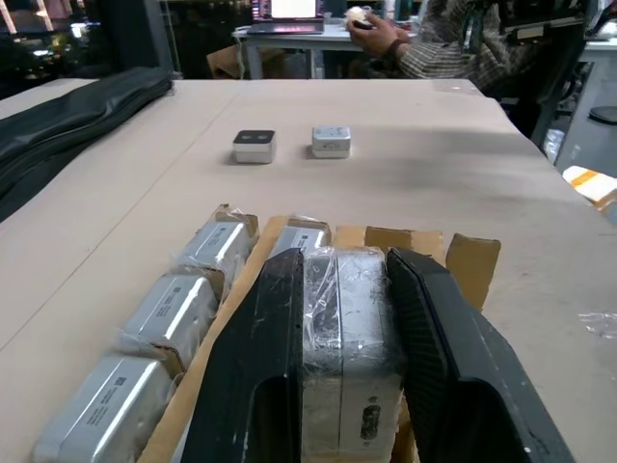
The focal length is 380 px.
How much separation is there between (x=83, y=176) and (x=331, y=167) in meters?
0.251

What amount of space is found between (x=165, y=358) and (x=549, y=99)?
3.264 ft

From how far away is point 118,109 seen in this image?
48.6 centimetres

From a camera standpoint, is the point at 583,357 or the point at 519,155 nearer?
the point at 583,357

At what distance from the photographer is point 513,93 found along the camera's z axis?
2.897 ft

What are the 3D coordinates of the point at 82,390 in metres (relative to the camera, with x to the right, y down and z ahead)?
(-0.081, 0.057, 0.135)

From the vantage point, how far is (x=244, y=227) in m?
0.220

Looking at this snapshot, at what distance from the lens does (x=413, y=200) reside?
321mm

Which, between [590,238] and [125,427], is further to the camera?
[590,238]

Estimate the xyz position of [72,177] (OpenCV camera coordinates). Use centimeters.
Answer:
(-23.7, -5.6, 38.0)

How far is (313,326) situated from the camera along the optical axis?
0.082 metres

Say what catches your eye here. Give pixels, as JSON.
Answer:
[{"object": "person", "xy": [424, 40]}]

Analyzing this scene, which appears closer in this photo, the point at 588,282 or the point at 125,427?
the point at 125,427

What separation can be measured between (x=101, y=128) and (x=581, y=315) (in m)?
0.497

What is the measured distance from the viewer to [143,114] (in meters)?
0.541

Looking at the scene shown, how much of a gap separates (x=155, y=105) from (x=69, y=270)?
1.291ft

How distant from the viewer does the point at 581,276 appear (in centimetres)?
23.5

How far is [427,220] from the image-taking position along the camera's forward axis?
0.293 m
